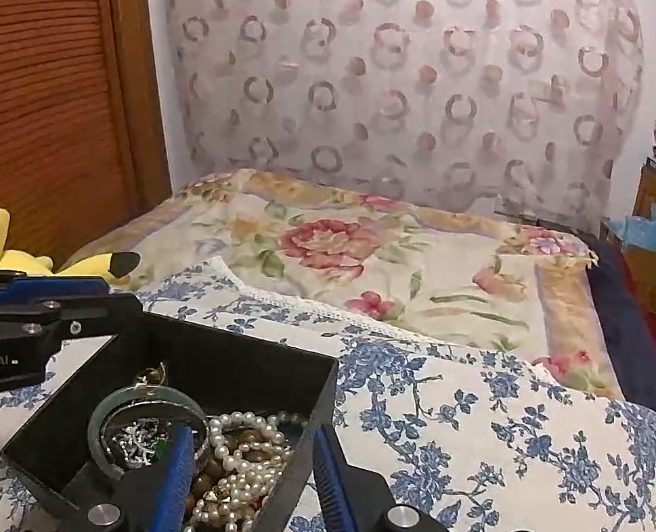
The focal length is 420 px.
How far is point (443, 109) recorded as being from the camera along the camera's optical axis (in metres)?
1.79

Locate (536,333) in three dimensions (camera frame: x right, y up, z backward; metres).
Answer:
(0.438, -0.121, -0.783)

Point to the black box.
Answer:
(310,391)

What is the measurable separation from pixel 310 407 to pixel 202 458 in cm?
6.8

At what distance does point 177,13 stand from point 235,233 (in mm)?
1537

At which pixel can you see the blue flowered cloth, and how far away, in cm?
[491, 486], 20.1 cm

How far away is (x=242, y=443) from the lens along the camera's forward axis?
0.670 feet

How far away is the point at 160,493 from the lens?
7.5cm

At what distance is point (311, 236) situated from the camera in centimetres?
112.9

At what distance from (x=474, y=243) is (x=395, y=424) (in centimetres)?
97.9

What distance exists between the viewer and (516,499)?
0.19 meters

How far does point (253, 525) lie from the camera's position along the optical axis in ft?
0.41

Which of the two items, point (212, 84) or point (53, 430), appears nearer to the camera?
point (53, 430)

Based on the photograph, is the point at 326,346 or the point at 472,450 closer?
the point at 472,450

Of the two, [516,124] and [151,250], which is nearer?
[151,250]

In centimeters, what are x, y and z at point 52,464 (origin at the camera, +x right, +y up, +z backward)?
(-14.5, -10.3, -16.8)

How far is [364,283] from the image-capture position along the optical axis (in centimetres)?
92.0

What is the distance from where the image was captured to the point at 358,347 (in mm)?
303

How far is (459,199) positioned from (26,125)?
180.1 centimetres
